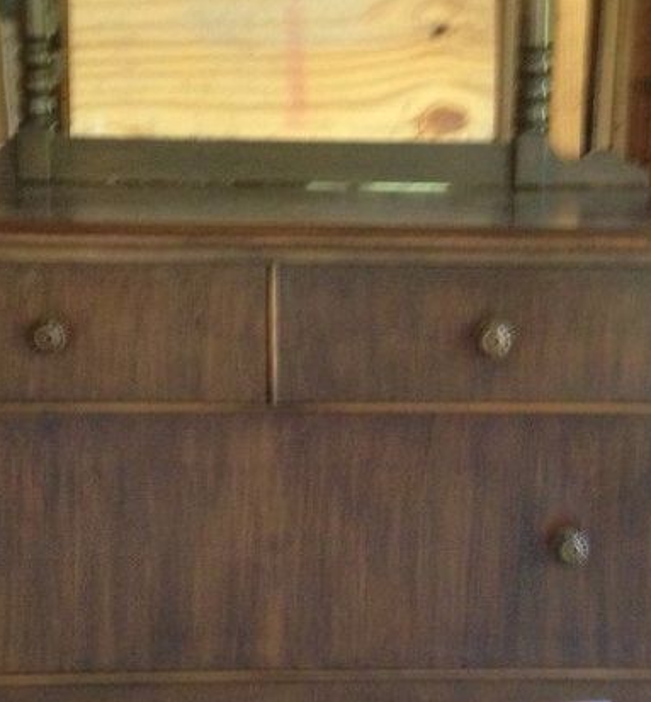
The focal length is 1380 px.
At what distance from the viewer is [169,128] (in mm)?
1834

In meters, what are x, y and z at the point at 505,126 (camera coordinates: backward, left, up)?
(-1.96, -0.25, 0.32)

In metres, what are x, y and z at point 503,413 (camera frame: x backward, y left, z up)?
(-1.49, -0.19, -0.07)

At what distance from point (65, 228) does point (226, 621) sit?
464mm

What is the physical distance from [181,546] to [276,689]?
0.20 metres

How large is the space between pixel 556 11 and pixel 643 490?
2.35ft

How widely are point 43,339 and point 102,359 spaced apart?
0.07m

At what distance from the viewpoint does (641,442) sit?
59.2 inches

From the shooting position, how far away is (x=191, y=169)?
72.1 inches

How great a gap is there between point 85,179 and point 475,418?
650mm

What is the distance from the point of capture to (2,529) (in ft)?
4.84

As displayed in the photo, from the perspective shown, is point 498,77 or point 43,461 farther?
point 498,77

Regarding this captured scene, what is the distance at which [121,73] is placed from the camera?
1.82m

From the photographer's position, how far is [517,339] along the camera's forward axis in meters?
1.47

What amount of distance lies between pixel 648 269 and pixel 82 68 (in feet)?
2.63

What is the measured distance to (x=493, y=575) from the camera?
1525mm

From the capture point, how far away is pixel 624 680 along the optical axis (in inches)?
61.2

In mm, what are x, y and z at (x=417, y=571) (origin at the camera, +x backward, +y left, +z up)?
(-1519, -100, -241)

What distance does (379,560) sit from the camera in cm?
151

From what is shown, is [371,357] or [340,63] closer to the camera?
[371,357]
